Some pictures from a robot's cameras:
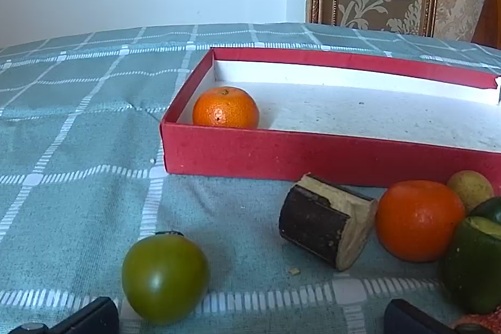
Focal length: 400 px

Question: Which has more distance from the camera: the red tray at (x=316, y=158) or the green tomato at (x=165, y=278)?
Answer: red tray

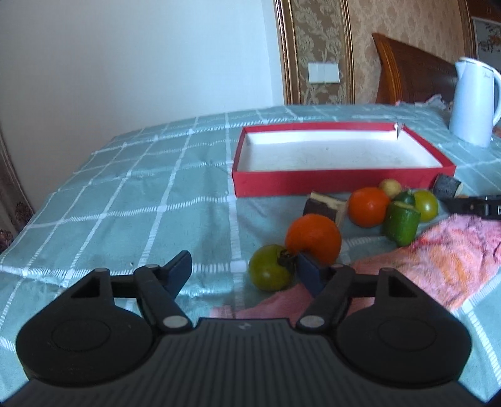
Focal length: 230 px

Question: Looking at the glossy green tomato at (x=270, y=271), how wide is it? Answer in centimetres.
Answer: 2.3

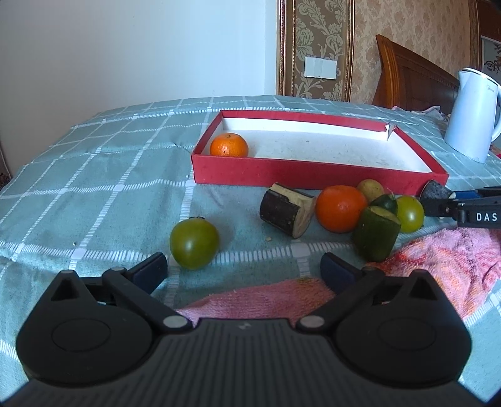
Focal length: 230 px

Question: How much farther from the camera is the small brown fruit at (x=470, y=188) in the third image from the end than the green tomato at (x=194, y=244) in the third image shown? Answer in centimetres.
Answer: 5.9

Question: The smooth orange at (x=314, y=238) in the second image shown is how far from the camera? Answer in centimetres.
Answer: 15.3

